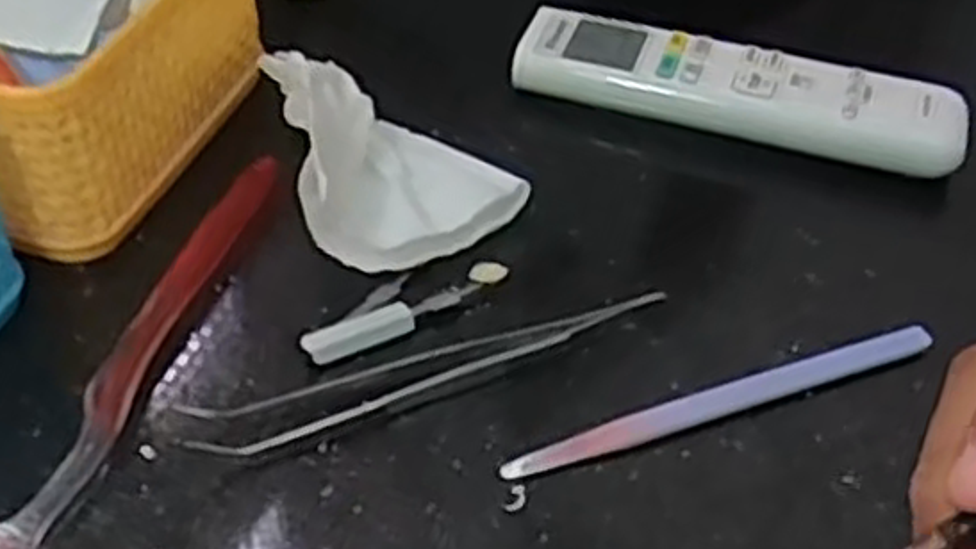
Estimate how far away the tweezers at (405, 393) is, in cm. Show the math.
Edges: (176, 414), (667, 295)
Real size parallel to the image plane ≈ 14.5 cm
Apparent size = √((667 − 176)² + (414 − 295)²) = 505 px
Focal length ≈ 1180 px
Depth = focal length × real size / apparent size = 1180 × 14.5 / 505 = 33.9 cm
